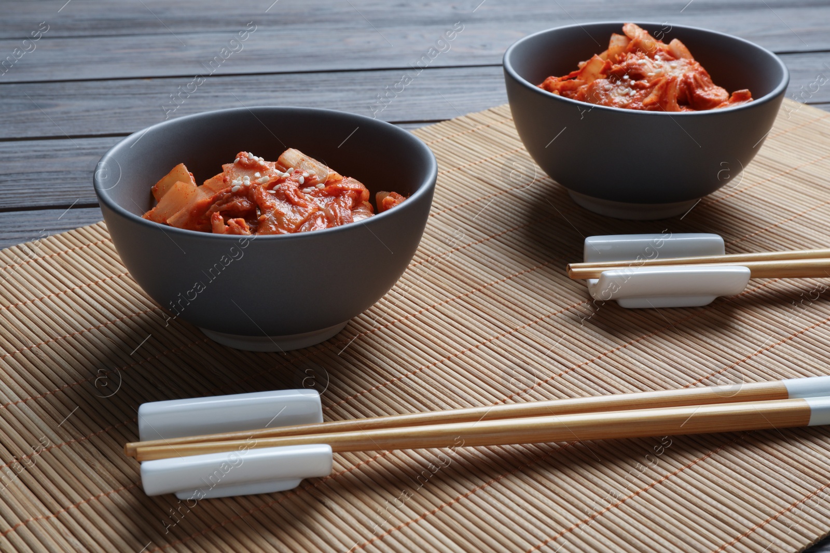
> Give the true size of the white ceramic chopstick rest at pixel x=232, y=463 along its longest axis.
About 57 mm.
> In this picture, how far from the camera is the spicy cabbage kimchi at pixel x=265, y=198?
I'd estimate 408 mm.
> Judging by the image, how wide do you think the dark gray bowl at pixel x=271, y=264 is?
roughly 106 mm
